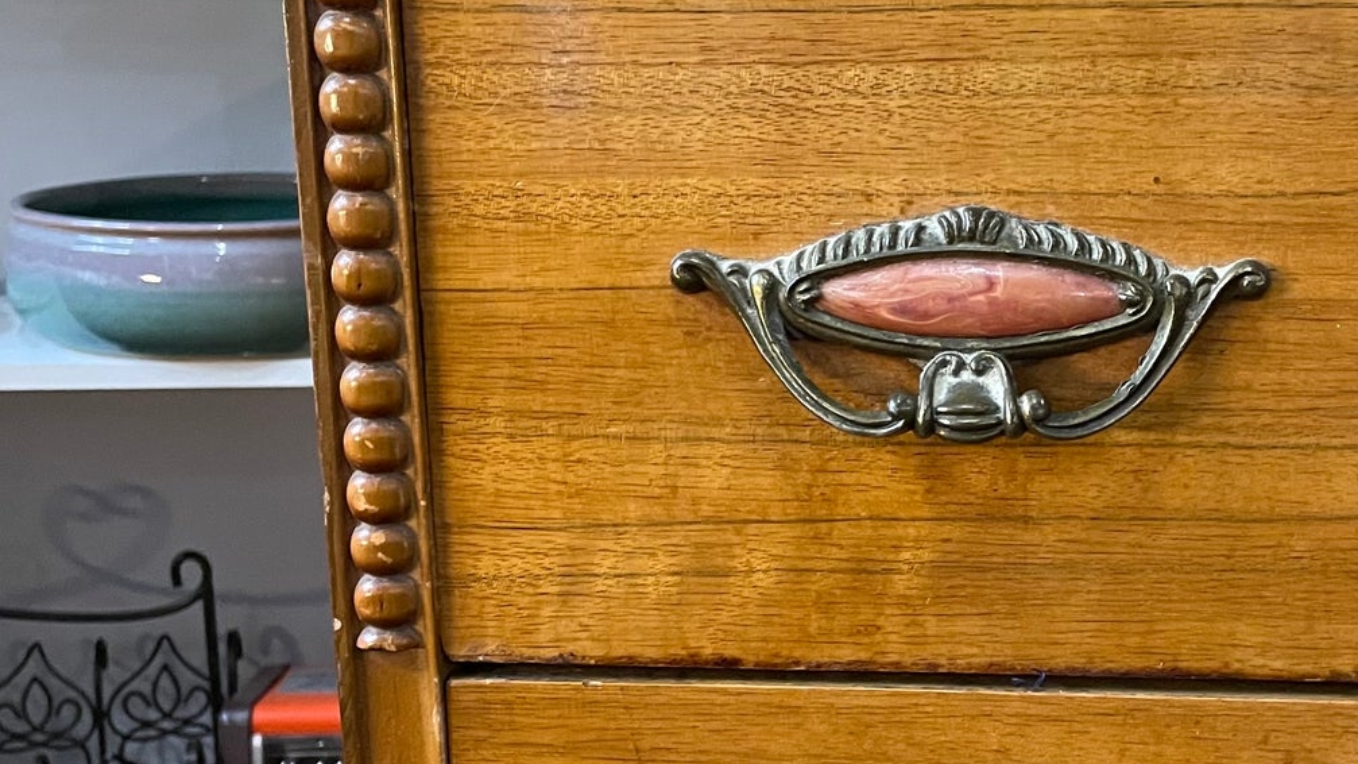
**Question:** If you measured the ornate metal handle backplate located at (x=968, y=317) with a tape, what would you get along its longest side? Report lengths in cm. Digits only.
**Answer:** 12.2

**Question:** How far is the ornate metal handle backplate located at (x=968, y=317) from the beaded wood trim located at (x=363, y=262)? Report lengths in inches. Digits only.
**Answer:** 5.0

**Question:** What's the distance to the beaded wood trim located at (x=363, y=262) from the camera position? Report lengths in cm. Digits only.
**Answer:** 55.4

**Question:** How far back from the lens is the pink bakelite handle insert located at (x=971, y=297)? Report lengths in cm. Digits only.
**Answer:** 55.4

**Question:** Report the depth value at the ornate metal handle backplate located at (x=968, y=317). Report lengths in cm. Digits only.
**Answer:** 55.6

